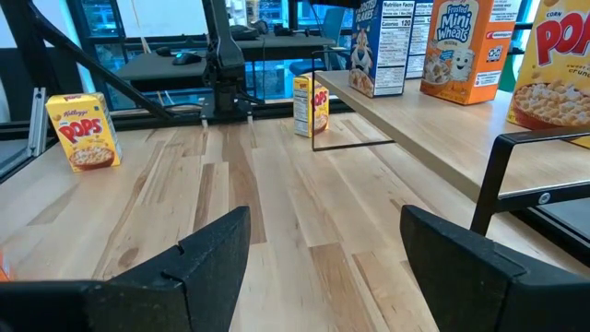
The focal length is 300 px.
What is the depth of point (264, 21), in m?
1.41
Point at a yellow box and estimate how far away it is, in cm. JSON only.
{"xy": [304, 98], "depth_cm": 60.3}
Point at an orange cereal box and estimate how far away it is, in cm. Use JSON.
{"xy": [472, 23], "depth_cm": 28.9}
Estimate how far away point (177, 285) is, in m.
0.06
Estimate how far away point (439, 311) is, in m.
0.08
